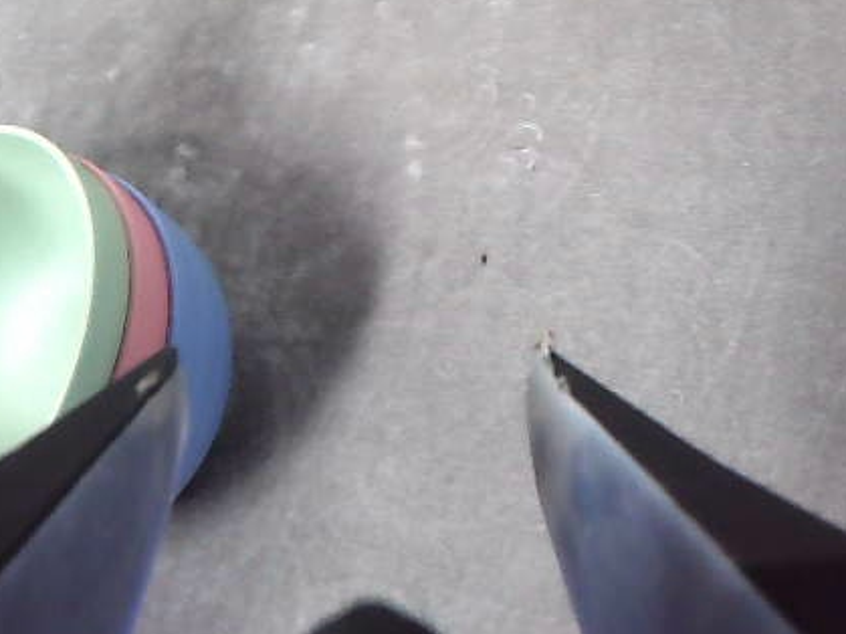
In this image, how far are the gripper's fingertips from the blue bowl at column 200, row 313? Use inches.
6.8 inches.
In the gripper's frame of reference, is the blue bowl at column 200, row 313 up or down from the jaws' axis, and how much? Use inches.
2.8 inches down.
